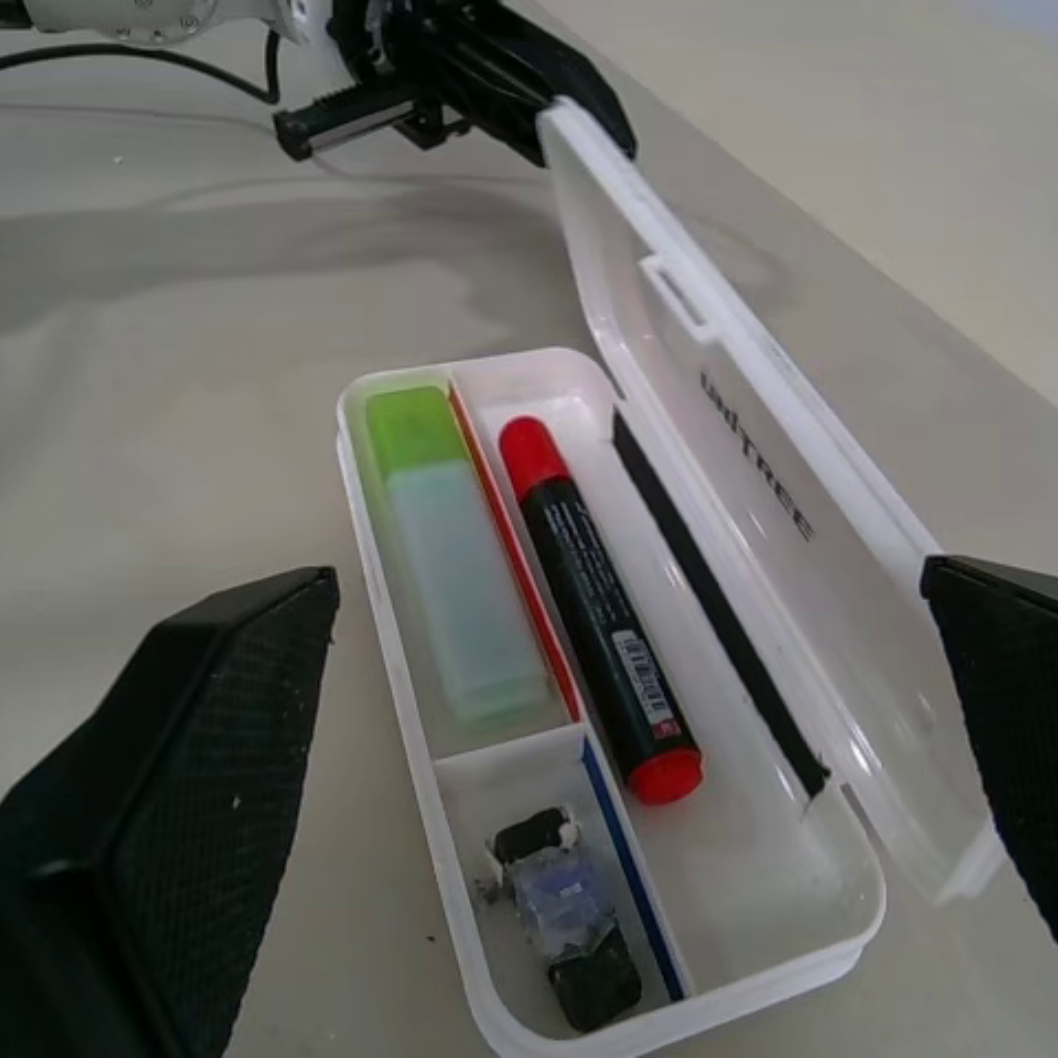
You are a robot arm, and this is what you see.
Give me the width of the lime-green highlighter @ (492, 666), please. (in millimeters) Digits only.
27
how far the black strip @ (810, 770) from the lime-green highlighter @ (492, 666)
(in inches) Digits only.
3.3
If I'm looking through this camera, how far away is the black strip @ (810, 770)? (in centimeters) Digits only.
21.5
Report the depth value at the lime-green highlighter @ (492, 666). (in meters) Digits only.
0.231
